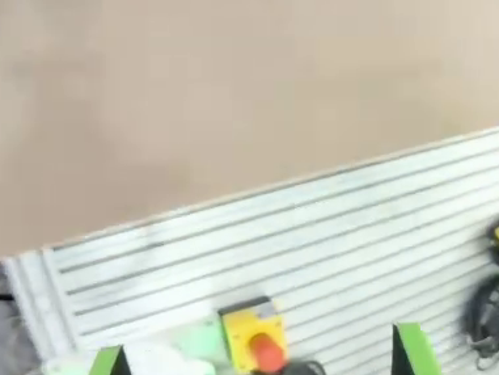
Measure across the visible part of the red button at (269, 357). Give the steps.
Real size ≈ 5.1 cm
Edges: (258, 335), (276, 371)
Size in the image = √((276 − 258)² + (371 − 335)²) = 40 px
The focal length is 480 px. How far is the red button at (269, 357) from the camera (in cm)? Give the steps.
Depth = focal length × real size ÷ size in the image = 480 × 5.1 ÷ 40 = 61.2 cm
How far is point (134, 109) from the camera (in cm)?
39.8
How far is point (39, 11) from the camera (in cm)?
34.7
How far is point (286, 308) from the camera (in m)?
0.67
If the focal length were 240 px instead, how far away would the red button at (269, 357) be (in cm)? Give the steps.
Depth = focal length × real size ÷ size in the image = 240 × 5.1 ÷ 40 = 30.6 cm
